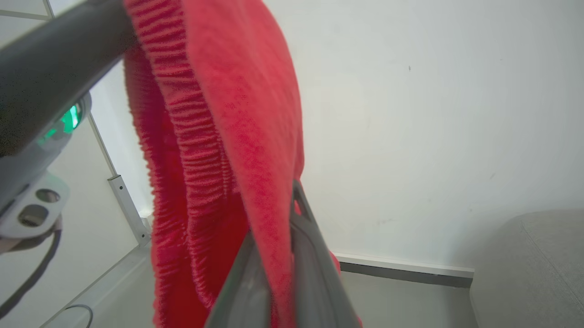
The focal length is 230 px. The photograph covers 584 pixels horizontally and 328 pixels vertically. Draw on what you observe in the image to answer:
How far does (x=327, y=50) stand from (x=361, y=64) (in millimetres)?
78

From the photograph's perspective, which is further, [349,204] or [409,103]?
[349,204]

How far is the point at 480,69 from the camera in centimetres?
41.3

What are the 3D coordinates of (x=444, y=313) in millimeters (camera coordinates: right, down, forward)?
(372, 369, 535)

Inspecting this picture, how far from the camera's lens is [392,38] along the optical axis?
0.436 m

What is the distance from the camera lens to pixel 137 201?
2.783ft

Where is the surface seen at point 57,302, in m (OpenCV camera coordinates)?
(-0.704, 0.417, 0.624)

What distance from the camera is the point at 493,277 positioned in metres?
0.355

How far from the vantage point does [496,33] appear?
0.384 m

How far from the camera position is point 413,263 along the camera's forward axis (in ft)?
2.104

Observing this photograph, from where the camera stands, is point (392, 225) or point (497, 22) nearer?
point (497, 22)

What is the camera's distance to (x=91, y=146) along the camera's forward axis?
2.313 feet

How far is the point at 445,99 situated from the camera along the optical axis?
1.479 feet

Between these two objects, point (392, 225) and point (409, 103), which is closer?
point (409, 103)

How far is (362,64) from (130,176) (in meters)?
0.876

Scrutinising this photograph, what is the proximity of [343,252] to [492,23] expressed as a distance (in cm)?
65.2

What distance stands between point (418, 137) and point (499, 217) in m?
0.275
